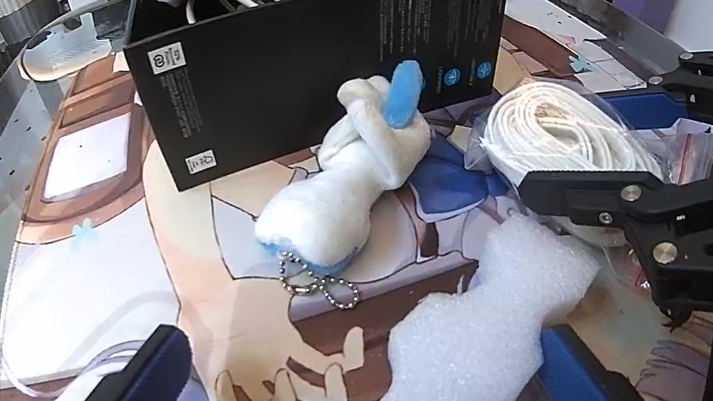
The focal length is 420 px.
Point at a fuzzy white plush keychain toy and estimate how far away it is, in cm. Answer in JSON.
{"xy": [349, 177], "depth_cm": 15.1}
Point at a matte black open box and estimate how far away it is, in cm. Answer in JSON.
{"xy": [315, 55], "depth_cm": 16.1}
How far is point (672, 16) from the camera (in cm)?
112.5
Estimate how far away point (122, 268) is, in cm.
14.7
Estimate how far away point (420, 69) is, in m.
0.17
